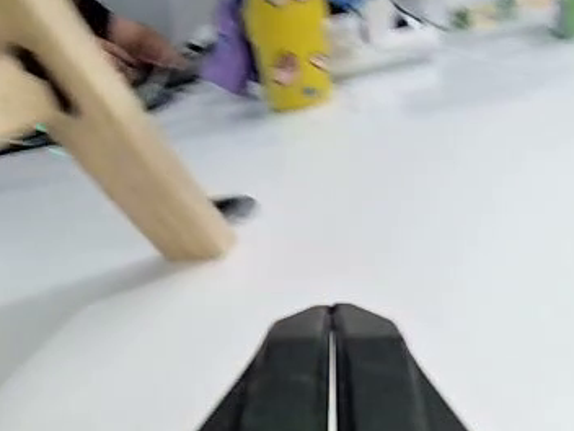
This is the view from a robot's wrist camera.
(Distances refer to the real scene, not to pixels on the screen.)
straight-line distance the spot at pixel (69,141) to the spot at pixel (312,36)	13.9in
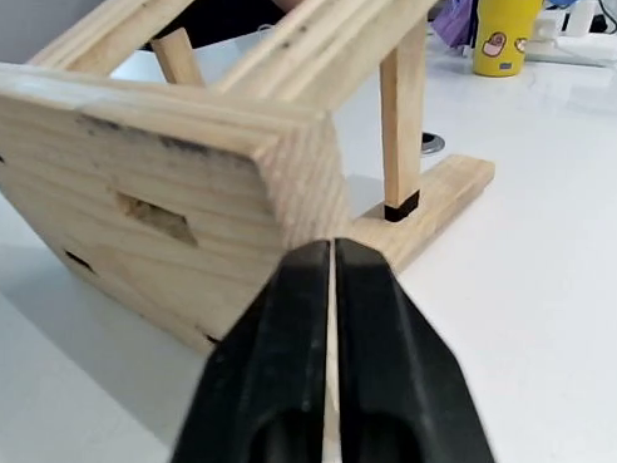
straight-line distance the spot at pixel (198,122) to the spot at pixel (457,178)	9.7in
